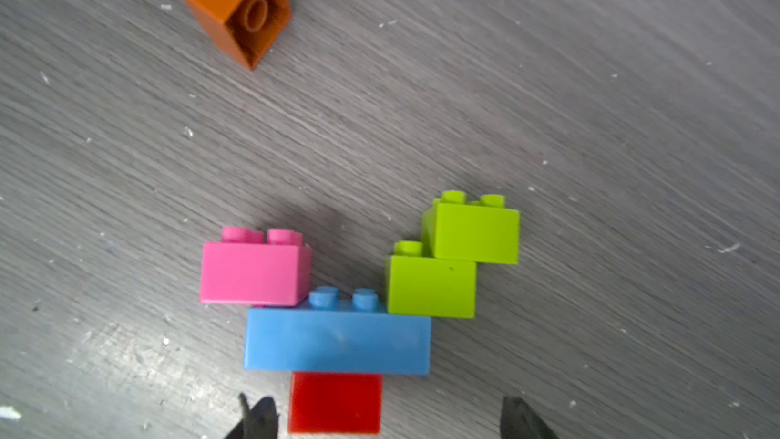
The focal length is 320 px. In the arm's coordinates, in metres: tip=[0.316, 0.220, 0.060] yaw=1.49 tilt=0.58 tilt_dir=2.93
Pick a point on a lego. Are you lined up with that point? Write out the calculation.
Lego: pixel (330, 335)
Spot straight below the gripper: (396, 365)
Error right in the image: about -0.025 m
Error up in the image: about 0.018 m
Image right, in the arm's axes = (cos(yaw), sin(yaw)) = (cos(1.49), sin(1.49)) = (0.081, 0.997)
Image up, in the arm's axes = (-sin(yaw), cos(yaw)) = (-0.997, 0.081)
Move = error right * image right + error up * image up = -0.025 * (0.081, 0.997) + 0.018 * (-0.997, 0.081) = (-0.020, -0.023) m
Goal = tip + move = (0.316, 0.220) + (-0.020, -0.023) = (0.296, 0.197) m
Length of the move = sqrt((-0.020)^2 + (-0.023)^2) = 0.030 m
Lined up (within 0.02 m)? 0.030 >= 0.02, so no
